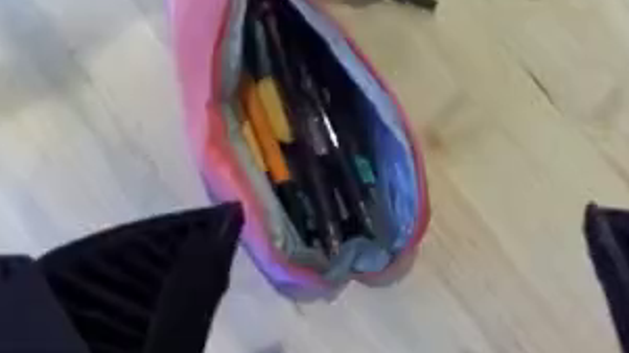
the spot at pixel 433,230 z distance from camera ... 45.5 centimeters
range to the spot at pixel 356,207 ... 42.0 centimeters
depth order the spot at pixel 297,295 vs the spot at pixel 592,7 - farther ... the spot at pixel 592,7
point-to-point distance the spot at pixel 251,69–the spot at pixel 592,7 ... 24.2 centimeters
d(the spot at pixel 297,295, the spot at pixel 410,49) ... 17.2 centimeters
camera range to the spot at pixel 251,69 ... 44.0 centimeters
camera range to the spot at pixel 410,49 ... 48.7 centimeters
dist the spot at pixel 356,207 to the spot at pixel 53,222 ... 16.7 centimeters
